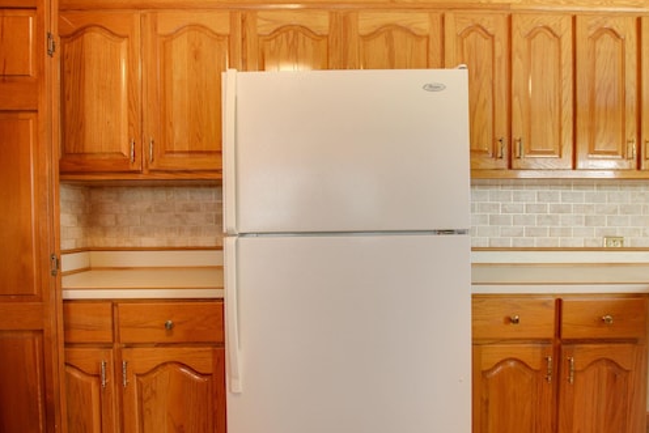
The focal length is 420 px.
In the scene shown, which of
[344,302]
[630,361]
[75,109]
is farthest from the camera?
[75,109]

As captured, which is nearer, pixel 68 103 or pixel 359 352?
pixel 359 352

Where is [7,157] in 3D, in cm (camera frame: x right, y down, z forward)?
(-110, -20, 149)

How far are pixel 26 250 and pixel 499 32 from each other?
2079 mm

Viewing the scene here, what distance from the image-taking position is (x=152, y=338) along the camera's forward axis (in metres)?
1.58

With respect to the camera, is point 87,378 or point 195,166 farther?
point 195,166

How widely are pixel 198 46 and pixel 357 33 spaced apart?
0.70 meters

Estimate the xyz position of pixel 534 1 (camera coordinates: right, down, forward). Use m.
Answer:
(0.93, -0.95, 1.89)

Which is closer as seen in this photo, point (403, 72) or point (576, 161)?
point (403, 72)

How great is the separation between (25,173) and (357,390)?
4.45ft

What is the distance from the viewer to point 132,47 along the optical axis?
1880 mm

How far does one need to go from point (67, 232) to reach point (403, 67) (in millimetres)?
1750

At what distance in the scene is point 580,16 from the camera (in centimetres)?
189

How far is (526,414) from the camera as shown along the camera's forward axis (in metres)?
1.56

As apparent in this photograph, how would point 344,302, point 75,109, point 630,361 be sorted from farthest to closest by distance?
point 75,109, point 630,361, point 344,302

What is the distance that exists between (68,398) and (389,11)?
6.72 ft

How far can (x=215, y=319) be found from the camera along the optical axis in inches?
62.3

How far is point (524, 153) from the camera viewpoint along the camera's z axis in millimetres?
1886

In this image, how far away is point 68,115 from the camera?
187 centimetres

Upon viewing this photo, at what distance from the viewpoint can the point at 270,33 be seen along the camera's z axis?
1.88 meters

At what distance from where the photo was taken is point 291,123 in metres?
1.32

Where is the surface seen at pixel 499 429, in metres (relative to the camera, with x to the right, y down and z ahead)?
(0.67, 0.82, 1.57)

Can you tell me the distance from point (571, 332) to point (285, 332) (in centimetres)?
109
